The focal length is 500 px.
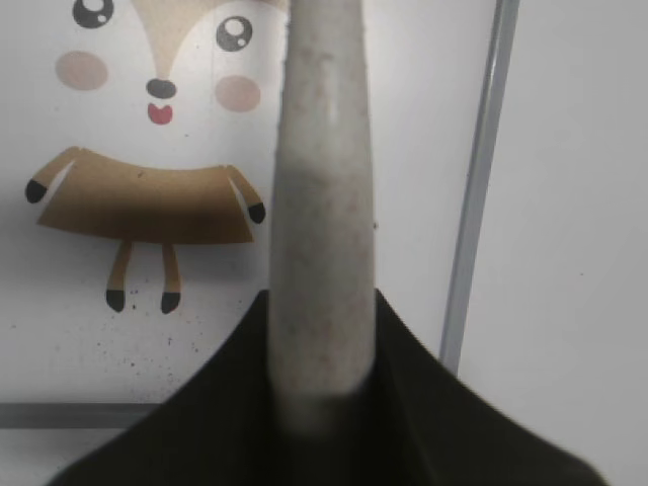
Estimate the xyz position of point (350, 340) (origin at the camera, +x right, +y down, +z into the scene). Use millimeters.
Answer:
(4, 19, 83)

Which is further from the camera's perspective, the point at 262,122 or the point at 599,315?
the point at 599,315

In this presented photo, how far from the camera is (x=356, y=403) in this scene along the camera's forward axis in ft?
0.279

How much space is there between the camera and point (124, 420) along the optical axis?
0.533 ft

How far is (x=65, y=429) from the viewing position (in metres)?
0.163

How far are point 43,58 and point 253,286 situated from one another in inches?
3.53

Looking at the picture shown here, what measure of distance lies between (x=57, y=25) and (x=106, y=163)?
4.0 centimetres

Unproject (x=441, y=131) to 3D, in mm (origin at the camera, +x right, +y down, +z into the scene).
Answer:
(38, -31, 165)

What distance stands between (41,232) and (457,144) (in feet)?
0.436

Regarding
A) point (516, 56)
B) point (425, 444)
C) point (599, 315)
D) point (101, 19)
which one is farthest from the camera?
point (599, 315)

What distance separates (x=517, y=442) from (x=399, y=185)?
0.110 meters

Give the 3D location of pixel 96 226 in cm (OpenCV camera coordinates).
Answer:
(-6.9, 0.1, 15.1)

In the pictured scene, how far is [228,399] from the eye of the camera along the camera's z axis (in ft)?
0.246

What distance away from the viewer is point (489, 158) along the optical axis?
17.1 cm

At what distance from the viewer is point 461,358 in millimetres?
185

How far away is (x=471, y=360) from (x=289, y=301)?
4.95 inches

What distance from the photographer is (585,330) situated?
19.3cm

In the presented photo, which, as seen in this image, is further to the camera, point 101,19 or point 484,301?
point 484,301

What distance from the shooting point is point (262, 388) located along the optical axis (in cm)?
8.5

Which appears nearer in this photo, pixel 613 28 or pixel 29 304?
pixel 29 304

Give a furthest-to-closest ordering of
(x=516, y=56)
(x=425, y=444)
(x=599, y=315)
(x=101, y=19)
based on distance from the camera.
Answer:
(x=599, y=315), (x=516, y=56), (x=101, y=19), (x=425, y=444)

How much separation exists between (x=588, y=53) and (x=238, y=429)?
0.172m

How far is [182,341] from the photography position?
0.161 meters
